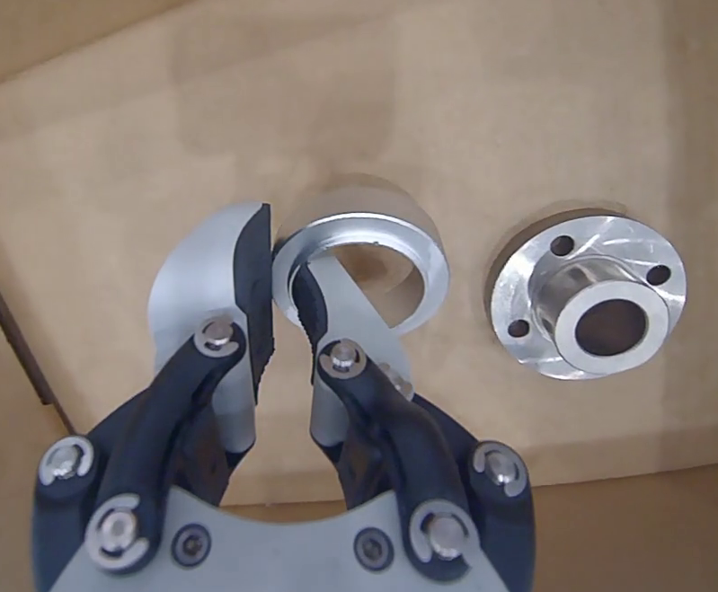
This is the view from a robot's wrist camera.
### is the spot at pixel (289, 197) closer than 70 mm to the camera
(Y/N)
N

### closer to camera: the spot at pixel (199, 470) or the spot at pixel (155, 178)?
the spot at pixel (199, 470)

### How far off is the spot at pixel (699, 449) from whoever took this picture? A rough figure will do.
178 mm

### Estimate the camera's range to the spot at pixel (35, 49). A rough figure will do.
109 mm

